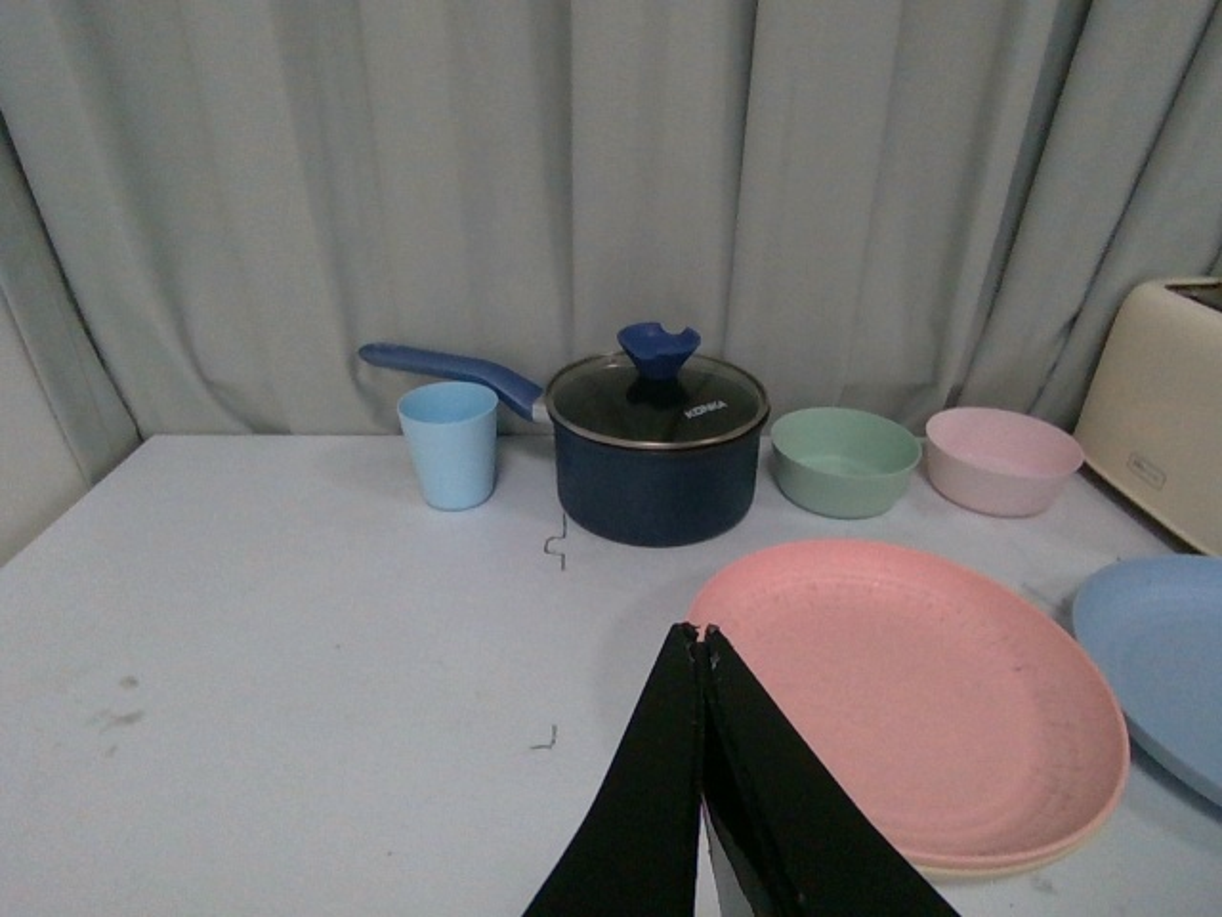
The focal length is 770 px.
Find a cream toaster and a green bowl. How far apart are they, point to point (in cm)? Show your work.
Cream toaster: pixel (1148, 430), depth ≈ 59.0 cm
Green bowl: pixel (846, 459), depth ≈ 66.4 cm
Offset across the image ≈ 21.6 cm
Depth offset = 66.4 − 59.0 = 7.4 cm
Total distance = √(offset across the image² + depth offset²) = √(21.6² + 7.4²) = 22.8 cm
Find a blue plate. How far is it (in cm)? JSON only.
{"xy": [1148, 616], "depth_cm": 49.7}
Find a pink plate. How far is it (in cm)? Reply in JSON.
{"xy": [951, 707], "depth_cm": 42.2}
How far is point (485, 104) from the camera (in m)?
0.54
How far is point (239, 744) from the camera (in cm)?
41.3
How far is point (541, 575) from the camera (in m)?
0.54
